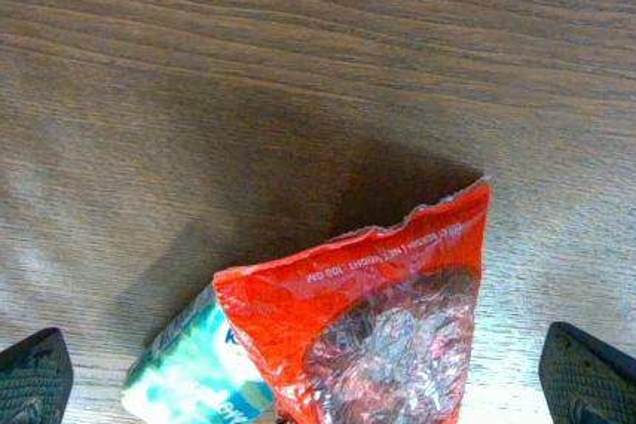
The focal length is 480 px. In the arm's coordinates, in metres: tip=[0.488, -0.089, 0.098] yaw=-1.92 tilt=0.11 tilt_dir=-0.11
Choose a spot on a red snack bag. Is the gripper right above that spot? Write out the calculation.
Red snack bag: pixel (348, 313)
Going straight down, the gripper lands at: (314, 178)
Gap right in the picture ≈ 0.012 m
Gap up in the picture ≈ -0.030 m
Picture right, in the arm's axes = (cos(yaw), sin(yaw)) = (cos(-1.92), sin(-1.92)) = (-0.342, -0.940)
Picture up, in the arm's axes = (-sin(yaw), cos(yaw)) = (0.940, -0.342)
Move = gap right * picture right + gap up * picture up = 0.012 * (-0.342, -0.940) + (-0.030) * (0.940, -0.342) = (-0.032, -0.001) m
Target = tip + move = (0.488, -0.089) + (-0.032, -0.001) = (0.456, -0.090) m
Length of the move = sqrt((-0.032)^2 + (-0.001)^2) = 0.032 m
Lined up (within 0.02 m)? 0.032 >= 0.02, so no
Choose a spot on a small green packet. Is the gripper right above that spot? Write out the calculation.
Small green packet: pixel (196, 392)
Going straight down, the gripper lands at: (314, 178)
Gap right in the picture ≈ -0.048 m
Gap up in the picture ≈ -0.085 m
Picture right, in the arm's axes = (cos(yaw), sin(yaw)) = (cos(-1.92), sin(-1.92)) = (-0.342, -0.940)
Picture up, in the arm's axes = (-sin(yaw), cos(yaw)) = (0.940, -0.342)
Move = gap right * picture right + gap up * picture up = -0.048 * (-0.342, -0.940) + (-0.085) * (0.940, -0.342) = (-0.063, 0.074) m
Target = tip + move = (0.488, -0.089) + (-0.063, 0.074) = (0.425, -0.015) m
Length of the move = sqrt((-0.063)^2 + 0.074^2) = 0.097 m
Lined up (within 0.02 m)? 0.097 >= 0.02, so no
